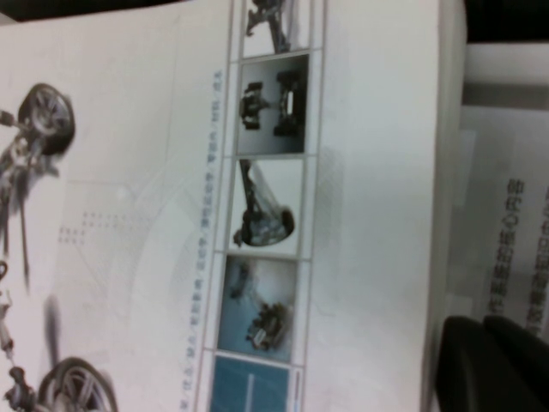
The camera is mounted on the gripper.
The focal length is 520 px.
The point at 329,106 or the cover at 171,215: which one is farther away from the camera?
the cover at 171,215
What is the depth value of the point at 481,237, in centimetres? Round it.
12 cm
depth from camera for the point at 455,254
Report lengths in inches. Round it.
5 in
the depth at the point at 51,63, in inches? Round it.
7 in
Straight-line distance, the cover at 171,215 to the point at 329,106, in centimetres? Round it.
5 cm
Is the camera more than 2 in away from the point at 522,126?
yep
